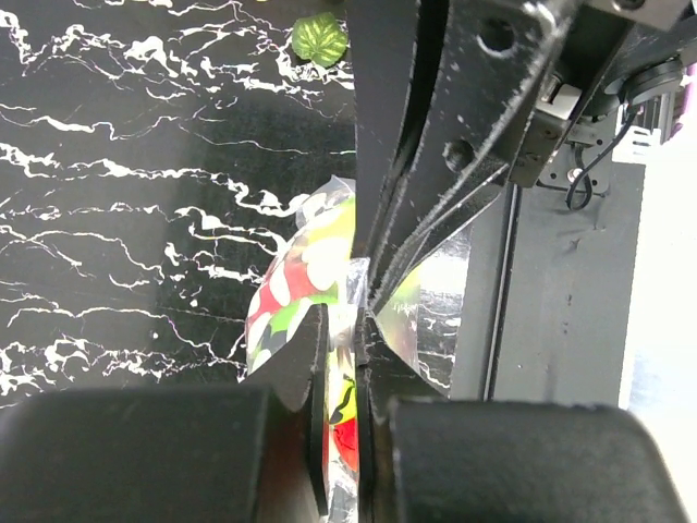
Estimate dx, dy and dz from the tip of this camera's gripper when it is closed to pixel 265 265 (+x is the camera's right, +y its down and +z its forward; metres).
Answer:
(-0.080, -0.019, 0.263)

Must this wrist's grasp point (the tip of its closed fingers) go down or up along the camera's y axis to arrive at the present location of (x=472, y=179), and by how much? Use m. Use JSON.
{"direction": "up", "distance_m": 0.046}

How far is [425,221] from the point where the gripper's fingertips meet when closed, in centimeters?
4.5

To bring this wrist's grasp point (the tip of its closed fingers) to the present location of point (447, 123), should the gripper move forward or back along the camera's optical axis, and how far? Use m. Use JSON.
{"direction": "back", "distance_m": 0.043}

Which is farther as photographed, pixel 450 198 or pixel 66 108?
pixel 66 108

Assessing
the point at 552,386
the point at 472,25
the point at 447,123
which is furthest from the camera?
the point at 552,386

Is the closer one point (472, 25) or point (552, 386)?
point (472, 25)

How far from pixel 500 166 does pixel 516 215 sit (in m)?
0.29

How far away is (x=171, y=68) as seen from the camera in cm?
42.2

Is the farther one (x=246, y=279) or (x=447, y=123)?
(x=246, y=279)

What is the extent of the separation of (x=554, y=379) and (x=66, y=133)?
1.759 feet

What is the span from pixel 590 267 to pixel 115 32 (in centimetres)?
52.6

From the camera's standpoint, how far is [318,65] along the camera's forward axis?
0.42 meters

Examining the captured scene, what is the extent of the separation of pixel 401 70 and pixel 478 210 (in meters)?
0.09

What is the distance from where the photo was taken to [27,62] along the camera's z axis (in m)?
0.42

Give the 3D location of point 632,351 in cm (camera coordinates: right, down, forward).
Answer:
(27.2, 8.3, 40.5)

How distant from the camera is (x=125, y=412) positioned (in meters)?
0.03

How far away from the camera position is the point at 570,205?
40.5cm

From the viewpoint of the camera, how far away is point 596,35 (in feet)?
0.36

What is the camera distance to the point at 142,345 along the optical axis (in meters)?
0.41

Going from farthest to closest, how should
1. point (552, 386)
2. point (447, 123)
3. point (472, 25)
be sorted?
1. point (552, 386)
2. point (447, 123)
3. point (472, 25)

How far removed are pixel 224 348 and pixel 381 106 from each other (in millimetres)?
344

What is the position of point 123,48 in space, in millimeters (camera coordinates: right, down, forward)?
(-229, -219, 424)

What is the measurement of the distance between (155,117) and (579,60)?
1.336 ft

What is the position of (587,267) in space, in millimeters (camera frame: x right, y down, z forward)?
(229, 2, 407)

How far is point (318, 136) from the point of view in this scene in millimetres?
418

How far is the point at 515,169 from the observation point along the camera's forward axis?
15.8 cm
